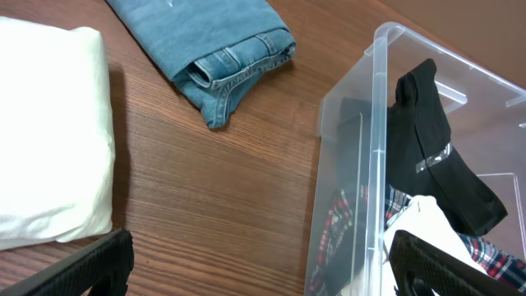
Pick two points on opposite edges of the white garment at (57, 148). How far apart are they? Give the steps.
Physical size ≈ 18.0 cm
Edge pixels: (57, 28), (57, 240)
Size in pixels = 240 - 28 = 212 px
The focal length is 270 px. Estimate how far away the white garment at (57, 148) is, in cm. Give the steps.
Distance from the camera = focal length * physical size / size in pixels = 270 * 18.0 / 212 = 22.9 cm
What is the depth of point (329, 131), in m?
0.345
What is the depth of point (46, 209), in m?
0.200
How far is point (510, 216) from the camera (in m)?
0.337
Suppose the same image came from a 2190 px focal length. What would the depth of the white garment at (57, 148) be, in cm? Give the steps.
Distance from the camera = focal length * physical size / size in pixels = 2190 * 18.0 / 212 = 185.9 cm
